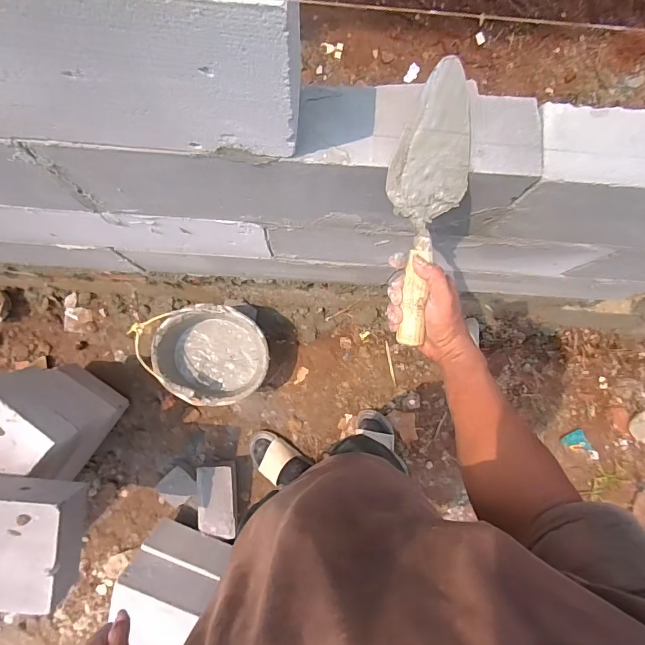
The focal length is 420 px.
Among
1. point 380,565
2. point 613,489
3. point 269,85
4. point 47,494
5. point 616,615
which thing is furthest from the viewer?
point 613,489

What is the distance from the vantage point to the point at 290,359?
48.79 inches

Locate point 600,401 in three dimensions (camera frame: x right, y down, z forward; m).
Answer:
(0.746, 0.211, 1.124)

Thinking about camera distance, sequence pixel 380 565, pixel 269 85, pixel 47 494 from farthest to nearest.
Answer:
pixel 47 494
pixel 269 85
pixel 380 565

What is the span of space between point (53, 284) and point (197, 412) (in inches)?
21.22

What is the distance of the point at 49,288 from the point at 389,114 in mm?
1115

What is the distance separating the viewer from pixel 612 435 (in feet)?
3.679

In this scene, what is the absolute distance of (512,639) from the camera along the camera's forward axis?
0.193 metres

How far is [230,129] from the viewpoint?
16.93 inches

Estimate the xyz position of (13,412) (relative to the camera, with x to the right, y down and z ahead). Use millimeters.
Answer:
(-601, 174, 816)

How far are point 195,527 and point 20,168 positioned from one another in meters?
0.996

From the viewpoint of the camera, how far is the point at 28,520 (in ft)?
2.403

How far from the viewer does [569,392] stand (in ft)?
3.686

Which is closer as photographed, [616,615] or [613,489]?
[616,615]

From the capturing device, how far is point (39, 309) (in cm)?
122.3

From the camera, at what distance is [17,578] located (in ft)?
2.424

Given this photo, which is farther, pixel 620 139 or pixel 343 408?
pixel 343 408

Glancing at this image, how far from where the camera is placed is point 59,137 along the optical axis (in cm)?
46.1

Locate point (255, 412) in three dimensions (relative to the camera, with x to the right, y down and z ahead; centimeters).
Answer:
(-20.0, 26.5, 124.3)

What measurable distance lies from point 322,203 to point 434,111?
0.638 feet

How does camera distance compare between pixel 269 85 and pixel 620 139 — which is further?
pixel 620 139

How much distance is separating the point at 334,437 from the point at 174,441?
47.0cm

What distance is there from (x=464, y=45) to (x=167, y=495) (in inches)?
58.11
